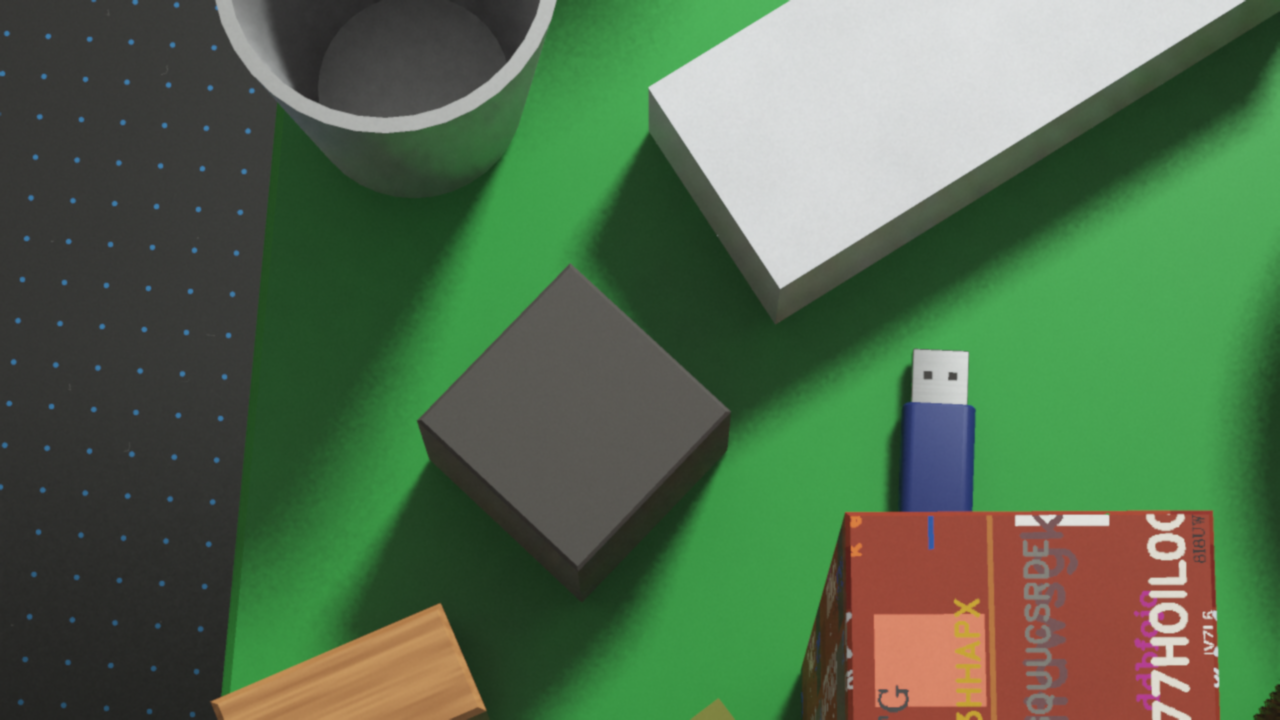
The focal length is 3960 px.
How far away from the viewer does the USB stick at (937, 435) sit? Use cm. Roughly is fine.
about 84 centimeters
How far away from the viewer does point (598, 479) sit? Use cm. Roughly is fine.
about 80 centimeters
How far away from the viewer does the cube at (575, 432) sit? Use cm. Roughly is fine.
about 80 centimeters
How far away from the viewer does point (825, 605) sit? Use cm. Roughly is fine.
about 71 centimeters
